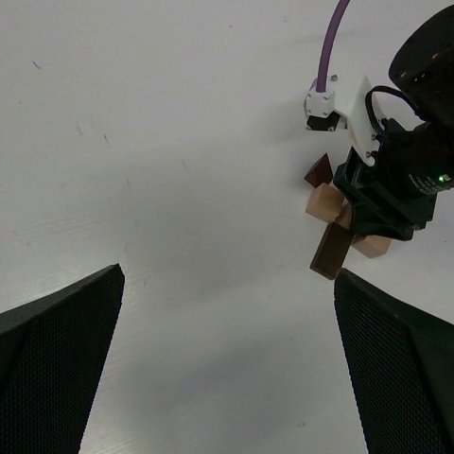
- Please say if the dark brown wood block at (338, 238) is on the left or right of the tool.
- Right.
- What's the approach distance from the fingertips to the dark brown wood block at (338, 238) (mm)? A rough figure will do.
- 178mm.
